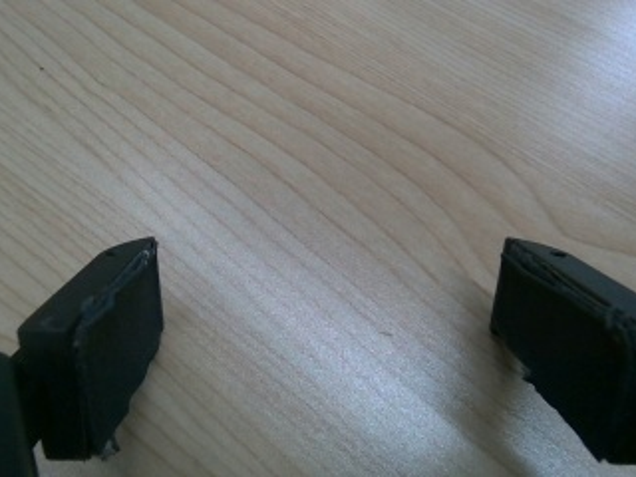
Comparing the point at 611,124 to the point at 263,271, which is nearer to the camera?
the point at 263,271

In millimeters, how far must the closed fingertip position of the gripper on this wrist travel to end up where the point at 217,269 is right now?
27

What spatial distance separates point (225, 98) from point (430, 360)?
0.10m

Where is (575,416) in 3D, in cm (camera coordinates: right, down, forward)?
(3.9, 2.7, 6.7)

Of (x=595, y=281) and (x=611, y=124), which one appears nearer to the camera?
(x=595, y=281)

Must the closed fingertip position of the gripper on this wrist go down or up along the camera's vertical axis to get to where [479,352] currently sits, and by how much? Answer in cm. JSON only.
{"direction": "down", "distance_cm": 2.0}

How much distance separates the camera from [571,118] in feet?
0.46

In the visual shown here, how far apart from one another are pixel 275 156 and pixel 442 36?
80 millimetres

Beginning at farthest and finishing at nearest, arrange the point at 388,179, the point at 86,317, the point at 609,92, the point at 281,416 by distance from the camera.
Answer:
the point at 609,92 > the point at 388,179 > the point at 281,416 > the point at 86,317

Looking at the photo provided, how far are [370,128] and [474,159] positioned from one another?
32mm

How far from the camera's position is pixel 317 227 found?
11.6 centimetres

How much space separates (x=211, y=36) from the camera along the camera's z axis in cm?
15.2

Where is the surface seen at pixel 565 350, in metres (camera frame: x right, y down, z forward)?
(0.038, 0.017, 0.068)

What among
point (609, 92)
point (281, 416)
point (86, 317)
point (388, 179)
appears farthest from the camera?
point (609, 92)

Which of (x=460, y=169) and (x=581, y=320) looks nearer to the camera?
(x=581, y=320)

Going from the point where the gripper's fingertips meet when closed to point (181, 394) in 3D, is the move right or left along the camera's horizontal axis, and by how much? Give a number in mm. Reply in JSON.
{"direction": "left", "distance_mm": 31}

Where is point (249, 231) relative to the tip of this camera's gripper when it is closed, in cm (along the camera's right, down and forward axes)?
(-2.0, -0.8, 0.2)

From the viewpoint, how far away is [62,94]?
136mm

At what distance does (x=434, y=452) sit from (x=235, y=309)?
0.05m

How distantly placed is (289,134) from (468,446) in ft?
0.31

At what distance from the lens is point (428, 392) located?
0.10m

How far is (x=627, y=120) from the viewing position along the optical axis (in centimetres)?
14.0

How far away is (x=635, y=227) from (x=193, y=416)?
0.402ft

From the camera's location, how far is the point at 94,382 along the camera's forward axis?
60 millimetres

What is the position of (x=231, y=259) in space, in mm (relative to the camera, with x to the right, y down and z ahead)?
(-22, 5, 110)

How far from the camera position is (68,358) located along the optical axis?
0.06 meters

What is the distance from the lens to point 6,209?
0.373 ft
